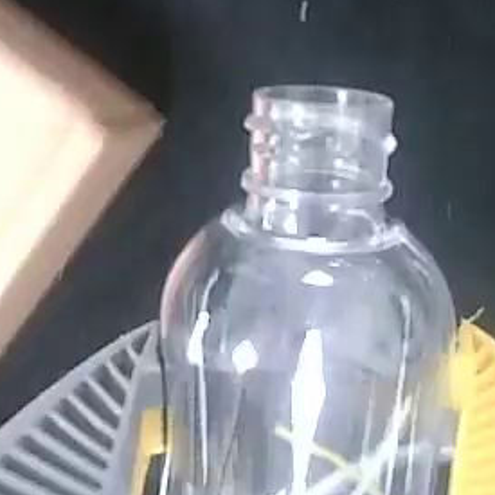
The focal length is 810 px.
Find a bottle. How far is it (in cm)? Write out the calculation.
Pixel: (310, 323)
Edge pixels: (165, 376), (442, 381)
Size in the image = √((442 - 165)² + (381 - 376)²) = 277 px
Actual size ≈ 4.0 cm
Depth = focal length × actual size / size in the image = 810 × 4.0 / 277 = 11.7 cm
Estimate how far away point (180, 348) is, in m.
0.115
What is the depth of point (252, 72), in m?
0.268
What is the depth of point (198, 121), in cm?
27.1
